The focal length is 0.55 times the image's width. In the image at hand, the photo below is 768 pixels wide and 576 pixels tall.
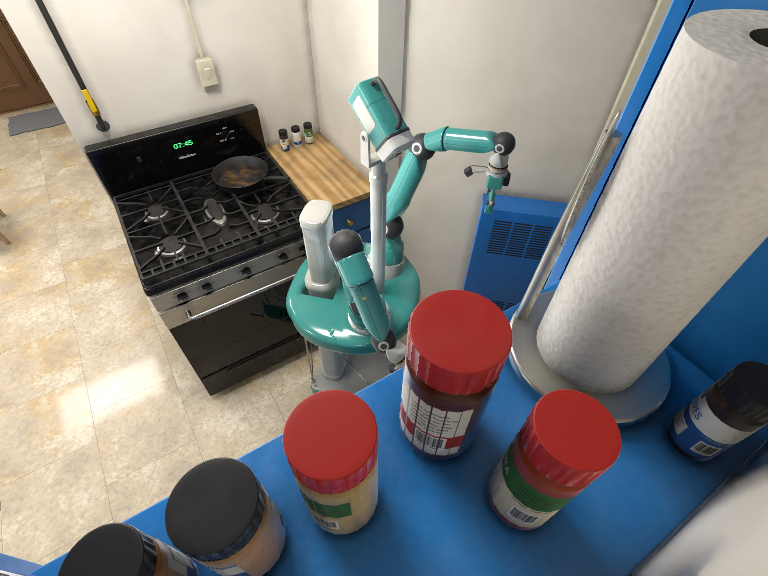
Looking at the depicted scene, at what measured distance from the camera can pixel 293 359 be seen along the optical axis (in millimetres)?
2523

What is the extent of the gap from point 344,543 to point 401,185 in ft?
4.46

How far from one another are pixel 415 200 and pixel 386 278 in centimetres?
66.8

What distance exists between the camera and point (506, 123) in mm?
1852

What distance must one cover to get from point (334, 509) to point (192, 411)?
7.602ft

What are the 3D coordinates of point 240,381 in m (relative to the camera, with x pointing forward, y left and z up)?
(2.369, 0.785, -0.512)

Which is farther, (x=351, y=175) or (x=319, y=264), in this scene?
(x=351, y=175)

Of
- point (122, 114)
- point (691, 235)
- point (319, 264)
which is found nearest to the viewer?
point (691, 235)

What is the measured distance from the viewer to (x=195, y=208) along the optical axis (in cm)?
200.3

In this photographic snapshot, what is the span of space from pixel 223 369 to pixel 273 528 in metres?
2.09

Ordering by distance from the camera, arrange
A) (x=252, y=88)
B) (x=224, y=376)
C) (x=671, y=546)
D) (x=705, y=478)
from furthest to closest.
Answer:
(x=224, y=376), (x=252, y=88), (x=705, y=478), (x=671, y=546)

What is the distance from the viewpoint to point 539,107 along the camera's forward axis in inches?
69.98

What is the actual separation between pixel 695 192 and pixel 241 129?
7.190ft

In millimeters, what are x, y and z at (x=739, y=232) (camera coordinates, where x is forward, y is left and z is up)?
(250, -205, 32)

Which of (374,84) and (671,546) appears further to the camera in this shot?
(374,84)

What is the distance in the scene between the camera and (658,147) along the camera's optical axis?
249mm

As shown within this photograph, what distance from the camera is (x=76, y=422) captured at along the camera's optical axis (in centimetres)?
225.7

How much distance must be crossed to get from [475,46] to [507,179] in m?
0.61

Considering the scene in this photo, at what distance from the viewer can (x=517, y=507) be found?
304 millimetres

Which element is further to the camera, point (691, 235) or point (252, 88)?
point (252, 88)

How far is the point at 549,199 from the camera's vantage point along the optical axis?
6.864ft

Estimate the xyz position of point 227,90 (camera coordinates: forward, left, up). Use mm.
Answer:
(2032, 735, 927)

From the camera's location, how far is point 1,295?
2809 millimetres
